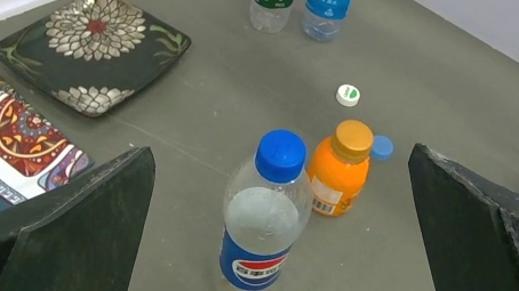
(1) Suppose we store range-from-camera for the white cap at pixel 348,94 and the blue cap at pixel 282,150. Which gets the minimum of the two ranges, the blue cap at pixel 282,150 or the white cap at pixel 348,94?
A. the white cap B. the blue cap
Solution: B.
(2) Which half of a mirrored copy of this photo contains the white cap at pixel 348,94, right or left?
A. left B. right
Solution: A.
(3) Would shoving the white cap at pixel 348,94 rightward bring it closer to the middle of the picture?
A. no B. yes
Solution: A.
